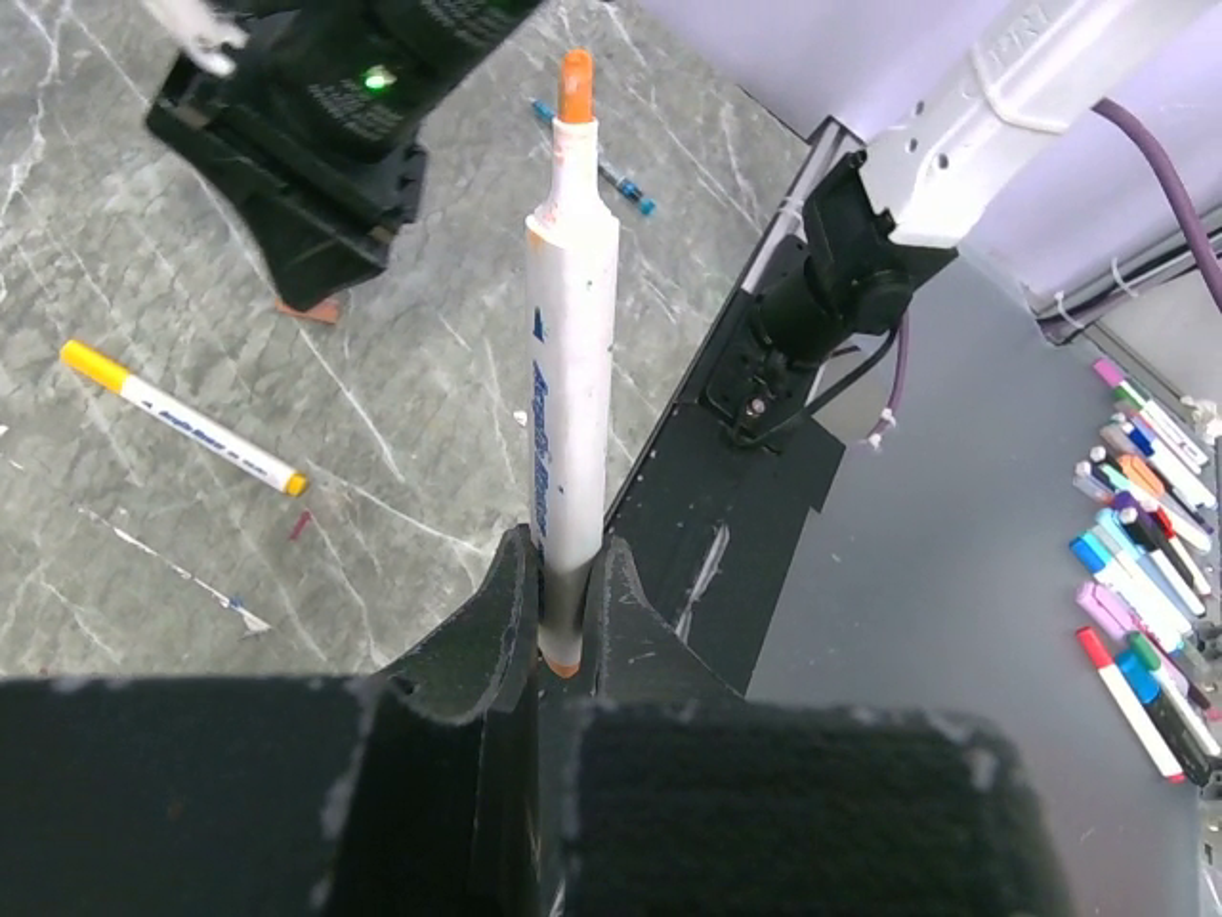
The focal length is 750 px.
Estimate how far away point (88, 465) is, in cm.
33.3
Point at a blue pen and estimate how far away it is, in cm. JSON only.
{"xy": [613, 176], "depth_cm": 54.8}
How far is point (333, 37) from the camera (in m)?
0.26
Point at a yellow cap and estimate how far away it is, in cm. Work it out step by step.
Location: (79, 354)
Endpoints: (64, 348), (124, 382)
Apparent size = √((124 − 64)² + (382 − 348)²) = 69 px
True size ≈ 3.0 cm
Depth = focal length × true size ÷ apparent size = 750 × 3.0 ÷ 69 = 32.6 cm
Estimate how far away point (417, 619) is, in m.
0.37
